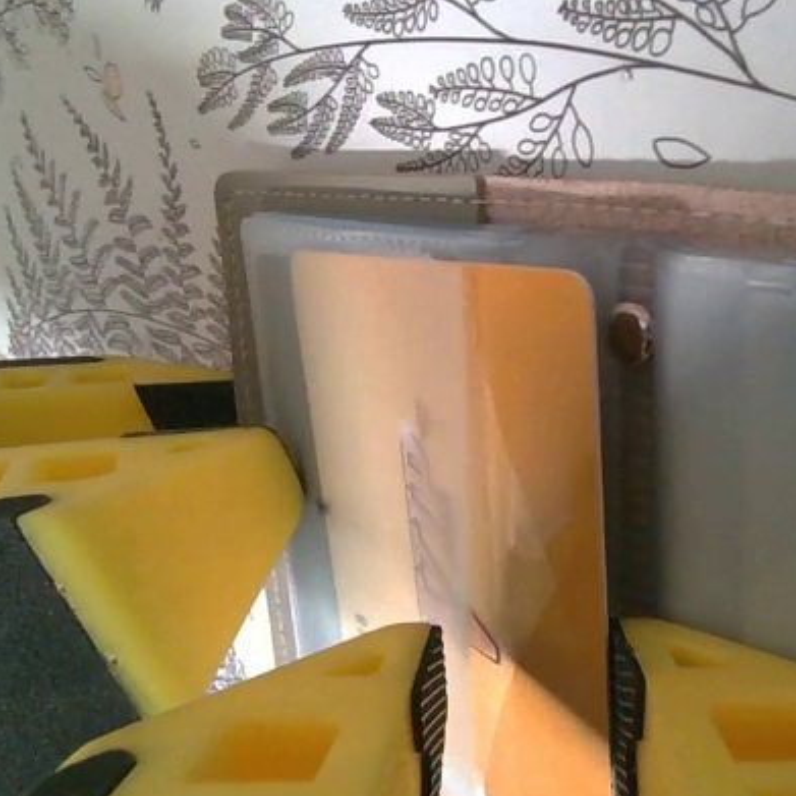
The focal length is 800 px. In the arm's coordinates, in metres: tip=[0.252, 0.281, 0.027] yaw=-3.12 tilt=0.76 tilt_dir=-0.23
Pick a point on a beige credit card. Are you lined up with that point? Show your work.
Beige credit card: pixel (532, 457)
Spot straight below the gripper: (535, 650)
Gap right in the picture ≈ 0.000 m
Gap up in the picture ≈ 0.025 m
Picture right, in the arm's axes = (cos(yaw), sin(yaw)) = (cos(-3.12), sin(-3.12)) = (-1.000, -0.022)
Picture up, in the arm's axes = (-sin(yaw), cos(yaw)) = (0.022, -1.000)
Move = gap right × picture right + gap up × picture up = 0.000 × (-1.000, -0.022) + 0.025 × (0.022, -1.000) = (0.001, -0.025) m
Goal = tip + move = (0.252, 0.281) + (0.001, -0.025) = (0.253, 0.256) m
Length of the move = √(0.001² + (-0.025)²) = 0.025 m
Lined up (within 0.02 m)? 0.025 ≥ 0.02, so no
